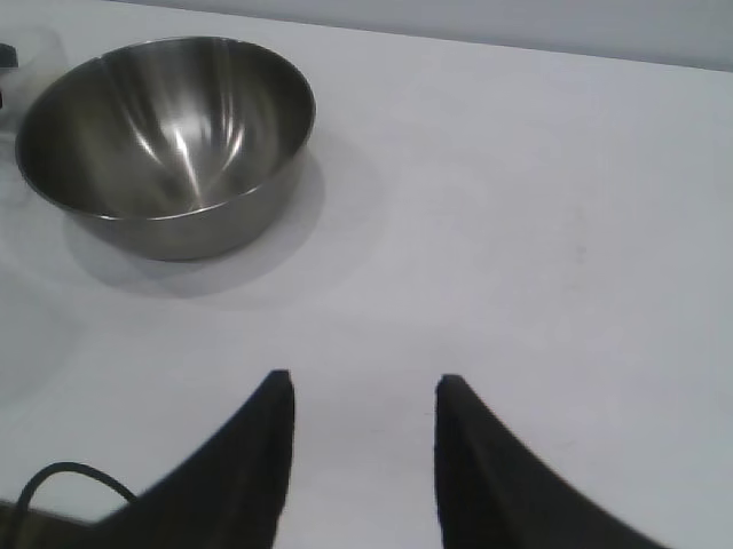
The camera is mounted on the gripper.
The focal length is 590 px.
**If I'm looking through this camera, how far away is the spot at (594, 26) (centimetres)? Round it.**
63

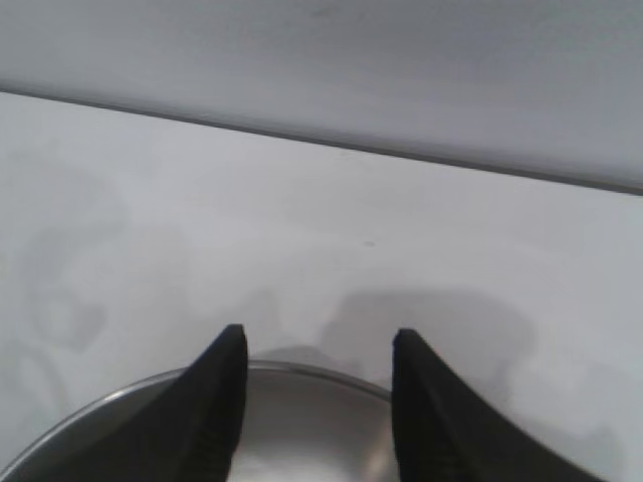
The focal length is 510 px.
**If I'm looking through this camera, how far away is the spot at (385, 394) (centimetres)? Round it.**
26

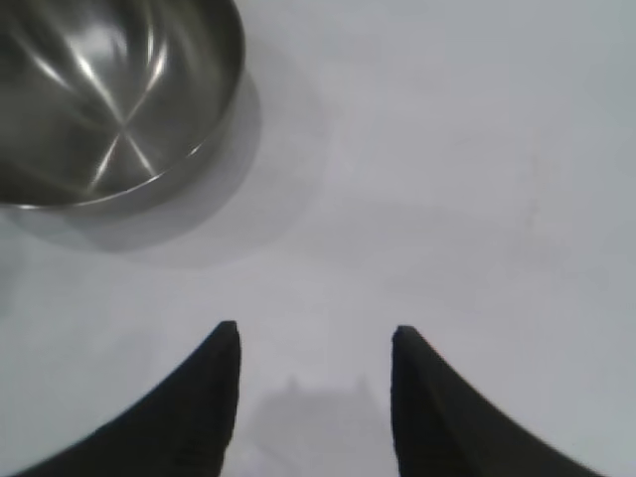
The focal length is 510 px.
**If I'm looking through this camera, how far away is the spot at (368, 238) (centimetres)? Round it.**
35

